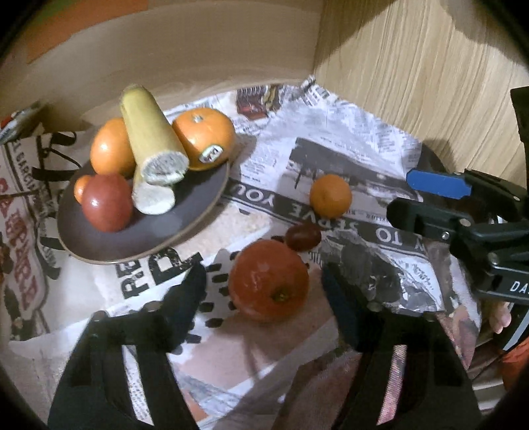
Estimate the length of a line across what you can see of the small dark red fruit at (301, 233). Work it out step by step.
True size: about 2.2 cm
Edge pixels: (296, 224), (311, 249)
Size in the image = sqrt((311 - 296)^2 + (249 - 224)^2) = 29 px
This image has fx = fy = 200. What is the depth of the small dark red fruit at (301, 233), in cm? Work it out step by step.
Depth = focal length * true size / size in the image = 200 * 2.2 / 29 = 15.2 cm
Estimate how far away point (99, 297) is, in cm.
10.8
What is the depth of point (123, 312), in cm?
10.7
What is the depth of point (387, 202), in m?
0.188
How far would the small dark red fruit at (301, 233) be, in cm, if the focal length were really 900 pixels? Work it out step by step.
Depth = focal length * true size / size in the image = 900 * 2.2 / 29 = 68.3 cm
